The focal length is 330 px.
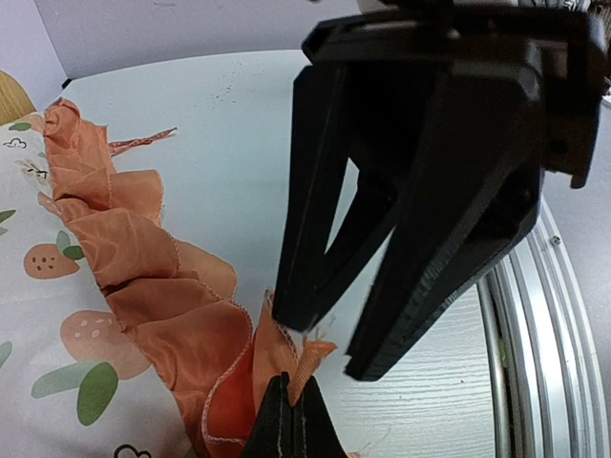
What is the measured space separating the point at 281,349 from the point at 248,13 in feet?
1.97

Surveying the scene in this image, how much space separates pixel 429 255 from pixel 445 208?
0.035 feet

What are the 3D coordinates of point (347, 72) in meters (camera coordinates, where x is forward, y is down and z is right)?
(0.090, -0.045, 0.016)

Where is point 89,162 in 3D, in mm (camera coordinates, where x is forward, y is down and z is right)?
(315, -69, -234)

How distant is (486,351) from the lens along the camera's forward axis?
0.741 feet

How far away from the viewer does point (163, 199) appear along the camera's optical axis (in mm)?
337

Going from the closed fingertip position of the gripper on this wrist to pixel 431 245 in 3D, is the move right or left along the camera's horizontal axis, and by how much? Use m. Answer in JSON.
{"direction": "right", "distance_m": 0.029}

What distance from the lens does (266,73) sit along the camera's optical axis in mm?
485

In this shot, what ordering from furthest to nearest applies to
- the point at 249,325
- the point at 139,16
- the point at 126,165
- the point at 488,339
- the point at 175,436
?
1. the point at 139,16
2. the point at 126,165
3. the point at 488,339
4. the point at 249,325
5. the point at 175,436

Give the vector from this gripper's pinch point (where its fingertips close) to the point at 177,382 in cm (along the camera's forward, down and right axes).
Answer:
(3.5, 1.9, -5.3)

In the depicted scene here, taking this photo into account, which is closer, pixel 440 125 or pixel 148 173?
pixel 440 125

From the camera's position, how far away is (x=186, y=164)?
36.9 centimetres

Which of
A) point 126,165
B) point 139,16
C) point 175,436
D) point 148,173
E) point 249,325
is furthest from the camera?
point 139,16

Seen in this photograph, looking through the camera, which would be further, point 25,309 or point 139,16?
point 139,16

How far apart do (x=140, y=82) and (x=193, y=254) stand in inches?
17.73

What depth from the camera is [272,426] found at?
0.07 meters

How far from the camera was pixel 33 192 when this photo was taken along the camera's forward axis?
17.7 cm

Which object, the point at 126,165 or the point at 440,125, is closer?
the point at 440,125

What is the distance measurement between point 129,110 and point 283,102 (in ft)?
0.83

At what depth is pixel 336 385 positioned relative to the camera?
223 mm

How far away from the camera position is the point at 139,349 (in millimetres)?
132

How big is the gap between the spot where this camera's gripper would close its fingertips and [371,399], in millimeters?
156

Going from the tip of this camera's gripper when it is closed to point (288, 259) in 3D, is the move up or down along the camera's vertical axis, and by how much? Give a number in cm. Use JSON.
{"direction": "up", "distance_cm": 4.2}

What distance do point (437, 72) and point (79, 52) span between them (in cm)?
78.7

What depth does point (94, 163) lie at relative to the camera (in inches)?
12.76

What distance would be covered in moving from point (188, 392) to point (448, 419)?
194mm

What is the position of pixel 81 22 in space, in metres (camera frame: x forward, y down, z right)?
(0.491, -0.423, -0.451)
